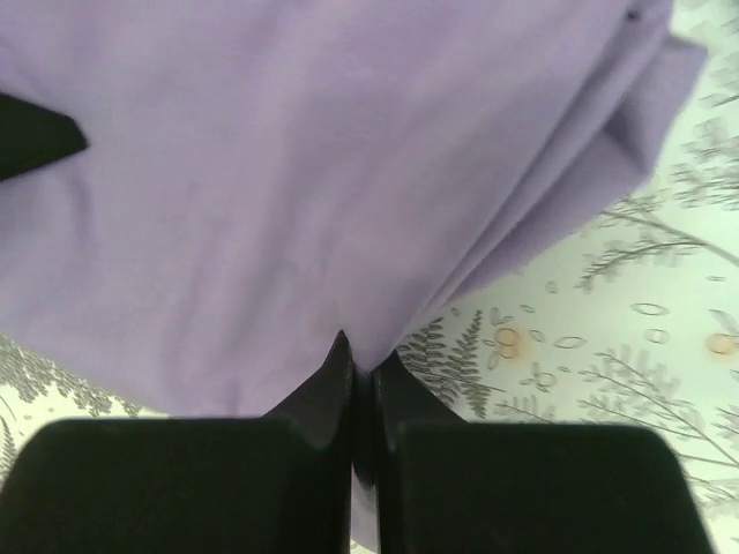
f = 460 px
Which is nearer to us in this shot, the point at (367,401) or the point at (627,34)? the point at (367,401)
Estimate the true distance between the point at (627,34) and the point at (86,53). 196 mm
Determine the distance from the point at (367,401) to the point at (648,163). 139 mm
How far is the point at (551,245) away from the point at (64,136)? 199 mm
